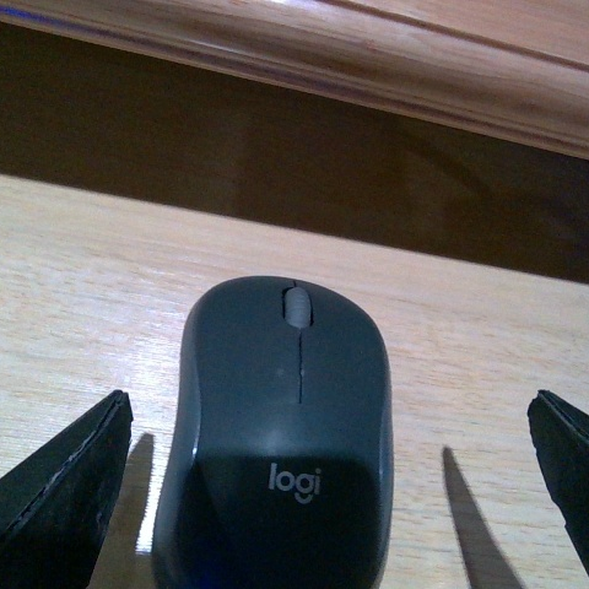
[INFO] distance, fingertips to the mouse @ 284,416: 1.1 centimetres
